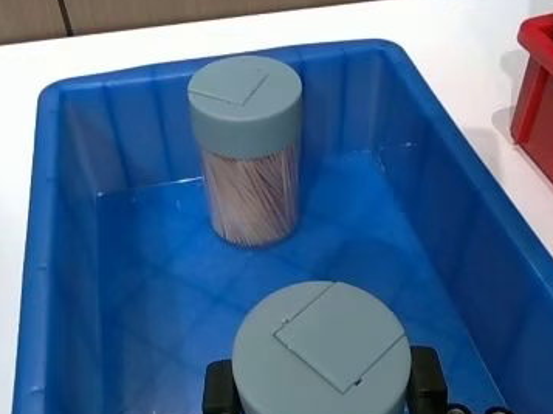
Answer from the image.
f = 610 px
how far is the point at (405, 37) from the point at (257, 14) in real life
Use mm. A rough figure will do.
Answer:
119 millimeters
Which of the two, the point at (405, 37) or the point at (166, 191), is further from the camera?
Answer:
the point at (405, 37)
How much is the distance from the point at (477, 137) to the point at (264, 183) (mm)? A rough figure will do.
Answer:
169 millimeters
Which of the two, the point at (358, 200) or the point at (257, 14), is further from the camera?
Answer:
the point at (257, 14)
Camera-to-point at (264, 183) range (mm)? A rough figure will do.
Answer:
268 millimeters
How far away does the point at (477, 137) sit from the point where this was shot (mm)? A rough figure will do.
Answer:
371 millimeters
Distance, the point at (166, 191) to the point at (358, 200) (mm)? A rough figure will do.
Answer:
101 millimeters
